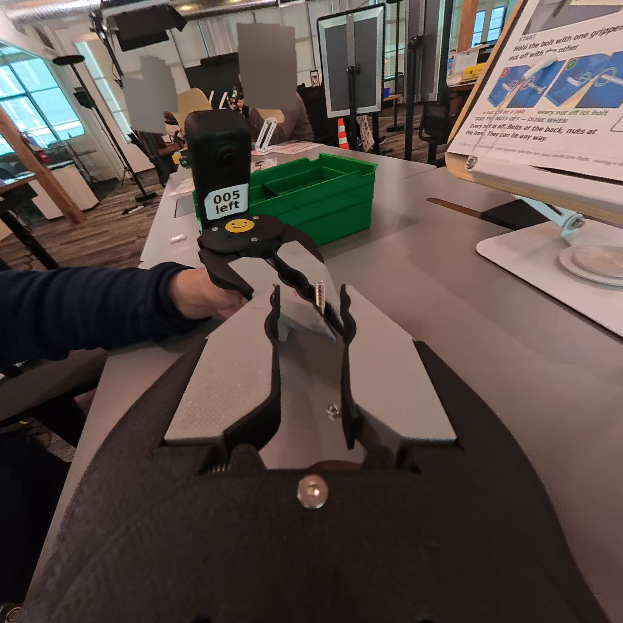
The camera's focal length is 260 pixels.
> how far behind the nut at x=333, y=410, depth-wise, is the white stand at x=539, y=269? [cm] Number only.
8.2
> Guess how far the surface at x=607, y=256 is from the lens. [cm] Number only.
28.6
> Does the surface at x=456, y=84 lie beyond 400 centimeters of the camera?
no
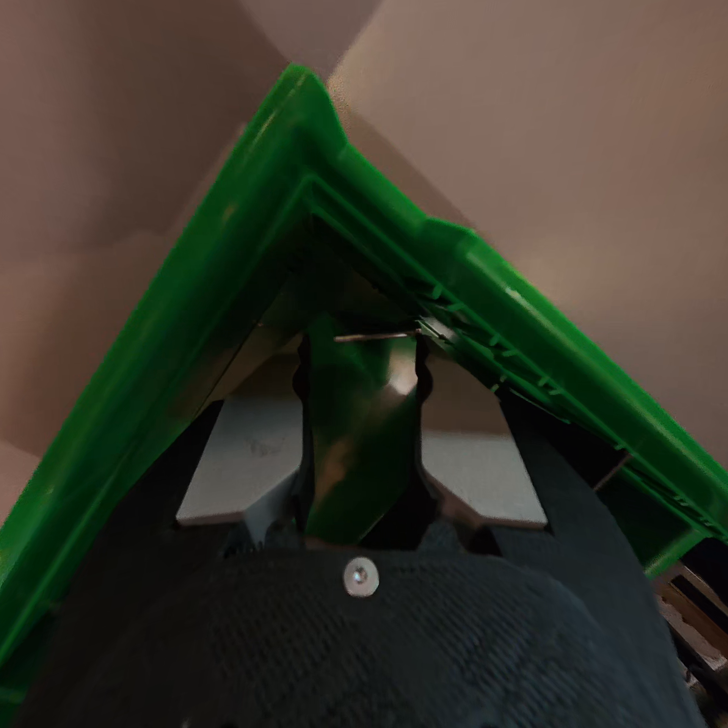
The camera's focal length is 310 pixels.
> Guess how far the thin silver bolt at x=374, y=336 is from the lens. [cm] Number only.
15.8
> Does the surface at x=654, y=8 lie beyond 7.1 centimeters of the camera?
yes
